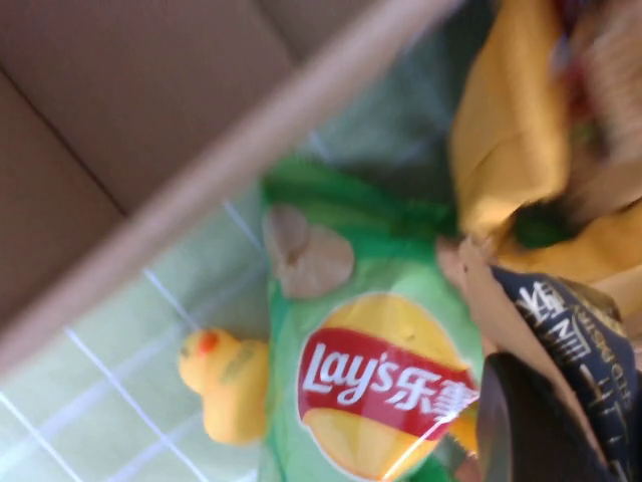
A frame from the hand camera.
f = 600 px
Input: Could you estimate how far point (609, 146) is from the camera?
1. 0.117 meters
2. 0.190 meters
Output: 2
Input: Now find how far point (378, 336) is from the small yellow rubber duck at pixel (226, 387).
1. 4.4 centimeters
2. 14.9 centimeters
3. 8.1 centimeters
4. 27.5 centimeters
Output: 3
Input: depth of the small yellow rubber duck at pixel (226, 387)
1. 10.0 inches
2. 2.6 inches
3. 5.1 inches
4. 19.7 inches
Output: 1
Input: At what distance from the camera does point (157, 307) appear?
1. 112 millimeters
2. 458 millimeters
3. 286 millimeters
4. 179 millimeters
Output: 3
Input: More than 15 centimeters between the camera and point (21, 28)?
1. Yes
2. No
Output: 1
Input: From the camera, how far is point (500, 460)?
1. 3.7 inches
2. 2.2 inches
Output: 1
